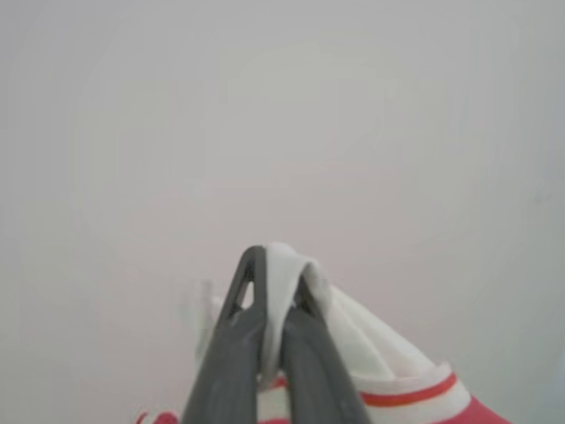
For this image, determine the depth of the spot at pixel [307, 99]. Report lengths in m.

That's 0.340 m.

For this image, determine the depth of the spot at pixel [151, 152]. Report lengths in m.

That's 0.292 m.

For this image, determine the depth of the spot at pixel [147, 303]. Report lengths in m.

That's 0.310 m.

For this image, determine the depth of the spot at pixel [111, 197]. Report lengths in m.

That's 0.285 m.

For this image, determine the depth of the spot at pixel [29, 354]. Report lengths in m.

That's 0.274 m.

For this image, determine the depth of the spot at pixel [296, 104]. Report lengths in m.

That's 0.336 m.

